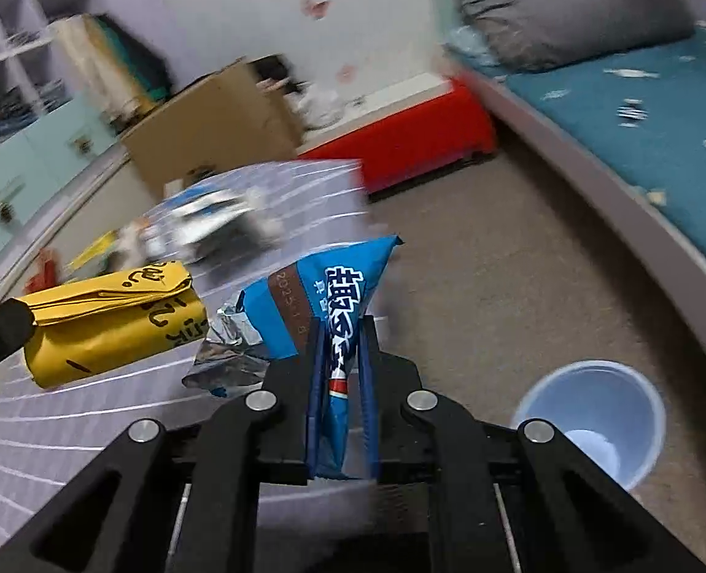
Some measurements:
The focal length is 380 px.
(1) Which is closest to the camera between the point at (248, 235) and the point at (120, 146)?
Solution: the point at (248, 235)
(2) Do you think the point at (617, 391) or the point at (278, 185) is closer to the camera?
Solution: the point at (278, 185)
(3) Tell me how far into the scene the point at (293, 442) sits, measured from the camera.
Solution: 7.5 centimeters
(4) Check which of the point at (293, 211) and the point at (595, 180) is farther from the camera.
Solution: the point at (595, 180)
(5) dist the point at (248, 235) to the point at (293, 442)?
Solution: 23.5 centimeters
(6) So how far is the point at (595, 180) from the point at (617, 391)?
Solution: 44.7 centimeters
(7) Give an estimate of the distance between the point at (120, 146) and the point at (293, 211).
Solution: 126.8 centimeters
